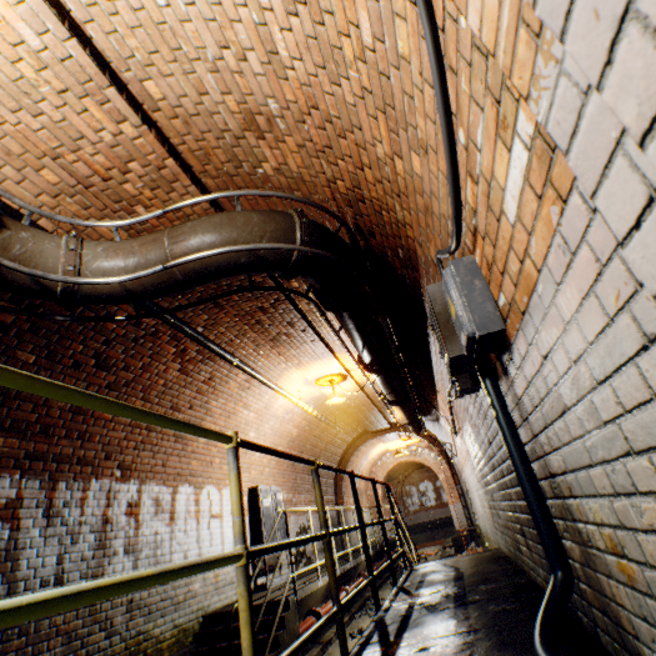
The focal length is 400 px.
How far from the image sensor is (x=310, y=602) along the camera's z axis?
682 cm

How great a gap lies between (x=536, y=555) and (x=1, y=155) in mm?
4975

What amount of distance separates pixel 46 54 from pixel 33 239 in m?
1.15

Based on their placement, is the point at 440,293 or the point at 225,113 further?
the point at 225,113

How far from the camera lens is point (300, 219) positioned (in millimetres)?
3031

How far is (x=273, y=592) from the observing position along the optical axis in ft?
22.3

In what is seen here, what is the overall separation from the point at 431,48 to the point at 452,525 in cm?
3415

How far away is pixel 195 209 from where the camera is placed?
3987 millimetres

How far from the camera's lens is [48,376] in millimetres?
4472

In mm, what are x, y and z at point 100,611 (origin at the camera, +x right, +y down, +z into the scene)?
(-2532, 3198, 4566)

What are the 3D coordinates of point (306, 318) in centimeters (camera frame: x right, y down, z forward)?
(-31, -15, 648)

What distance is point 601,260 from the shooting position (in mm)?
829

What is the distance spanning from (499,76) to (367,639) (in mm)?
3310

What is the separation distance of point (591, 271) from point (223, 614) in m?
7.15

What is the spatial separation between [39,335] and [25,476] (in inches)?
56.6

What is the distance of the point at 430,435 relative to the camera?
14150 mm

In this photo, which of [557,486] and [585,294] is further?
[557,486]

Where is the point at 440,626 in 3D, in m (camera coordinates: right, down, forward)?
(0.77, 2.03, 2.59)

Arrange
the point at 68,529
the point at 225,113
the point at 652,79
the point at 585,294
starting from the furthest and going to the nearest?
the point at 68,529
the point at 225,113
the point at 585,294
the point at 652,79

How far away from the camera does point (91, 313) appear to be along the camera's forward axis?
462cm

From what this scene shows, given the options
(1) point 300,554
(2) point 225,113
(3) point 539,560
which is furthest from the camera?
(1) point 300,554

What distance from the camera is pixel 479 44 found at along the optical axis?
108 centimetres

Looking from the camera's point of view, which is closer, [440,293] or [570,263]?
[570,263]
